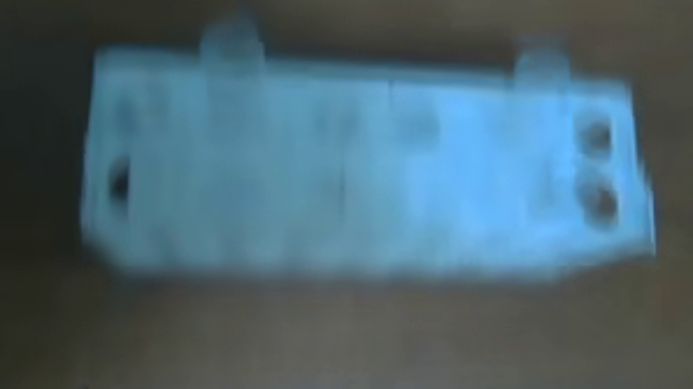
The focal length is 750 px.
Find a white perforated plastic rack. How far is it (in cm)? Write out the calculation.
Pixel: (280, 166)
Opposite edges: (88, 146), (636, 155)
Span in pixels = √((636 − 88)² + (155 − 146)²) = 548 px
True span ≈ 18.0 cm
Depth = focal length × true span / span in pixels = 750 × 18.0 / 548 = 24.6 cm
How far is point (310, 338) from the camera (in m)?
0.309
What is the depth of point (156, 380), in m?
0.294
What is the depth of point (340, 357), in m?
0.309
